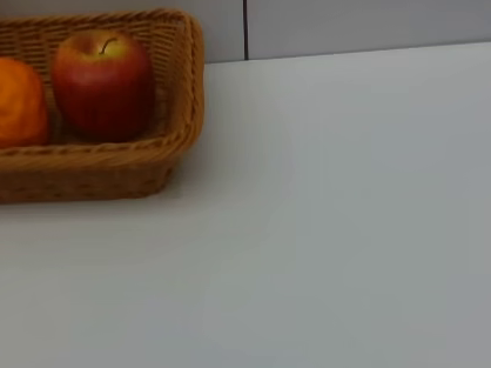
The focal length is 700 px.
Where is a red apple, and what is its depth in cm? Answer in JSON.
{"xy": [101, 69], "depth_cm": 53.1}
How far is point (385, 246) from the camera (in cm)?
50.3
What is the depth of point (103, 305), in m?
0.48
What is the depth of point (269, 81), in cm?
65.4
